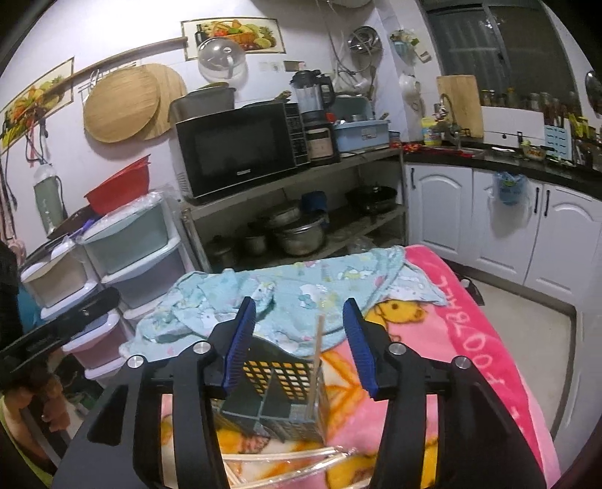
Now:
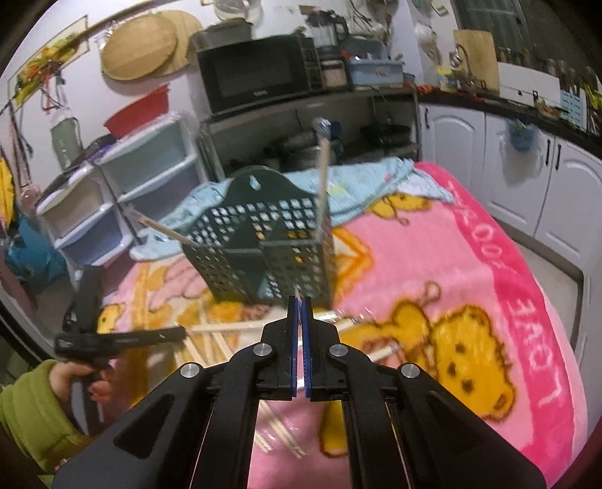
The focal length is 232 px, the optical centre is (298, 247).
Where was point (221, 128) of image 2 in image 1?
[203, 214]
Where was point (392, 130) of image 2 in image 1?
[379, 197]
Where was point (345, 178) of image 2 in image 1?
[336, 284]
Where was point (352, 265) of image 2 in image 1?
[344, 397]
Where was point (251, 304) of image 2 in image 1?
[249, 436]
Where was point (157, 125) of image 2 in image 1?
[137, 208]
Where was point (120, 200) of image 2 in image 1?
[104, 281]
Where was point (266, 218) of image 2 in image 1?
[258, 371]
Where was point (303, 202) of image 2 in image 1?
[296, 366]
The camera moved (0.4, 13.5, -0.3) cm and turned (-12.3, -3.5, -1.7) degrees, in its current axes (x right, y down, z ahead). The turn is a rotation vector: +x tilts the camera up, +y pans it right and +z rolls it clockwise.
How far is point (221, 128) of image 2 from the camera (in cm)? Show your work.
In image 1: (203, 214)
Lens distortion: too large to triangulate
Depth ≈ 65.8 cm
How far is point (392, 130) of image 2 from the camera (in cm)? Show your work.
In image 1: (379, 197)
Lens distortion: too large to triangulate
Depth ≈ 116.9 cm
